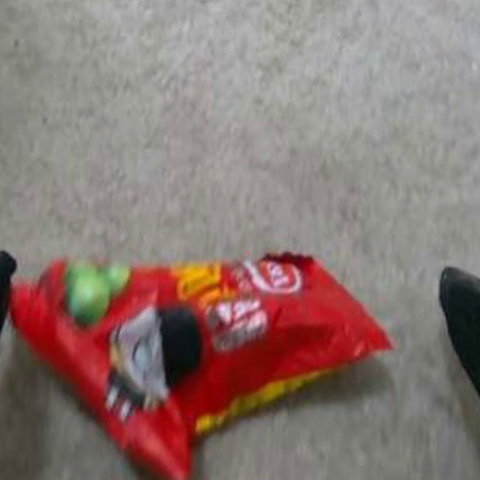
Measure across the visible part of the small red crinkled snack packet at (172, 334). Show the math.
Actual span ≈ 5.6 cm
Edge pixels: (79, 397), (294, 253)
Apparent span = √((294 − 79)² + (397 − 253)²) = 259 px
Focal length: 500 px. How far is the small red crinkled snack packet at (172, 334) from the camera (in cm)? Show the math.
Depth = focal length × actual span / apparent span = 500 × 5.6 / 259 = 10.8 cm
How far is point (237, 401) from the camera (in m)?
0.111
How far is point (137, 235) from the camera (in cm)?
14.1
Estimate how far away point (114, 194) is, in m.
0.149
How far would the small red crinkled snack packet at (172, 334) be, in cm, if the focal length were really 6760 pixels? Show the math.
Depth = focal length × actual span / apparent span = 6760 × 5.6 / 259 = 146.2 cm
